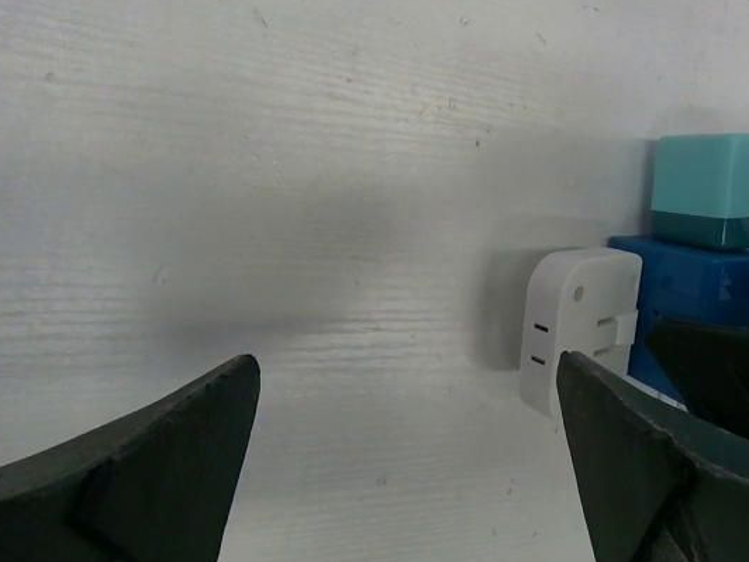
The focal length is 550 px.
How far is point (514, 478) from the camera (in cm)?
25.6
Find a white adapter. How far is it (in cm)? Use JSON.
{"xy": [582, 292], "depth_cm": 20.5}
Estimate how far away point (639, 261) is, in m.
0.221
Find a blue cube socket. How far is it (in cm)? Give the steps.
Location: (710, 179)
Edges: (707, 246), (713, 135)
Span in pixels = sqrt((713 - 707)**2 + (246 - 135)**2) = 111 px
Real span ~ 4.3 cm
Distance = focal length * real span / span in pixels = 550 * 4.3 / 111 = 21.3 cm
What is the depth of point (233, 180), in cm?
18.4
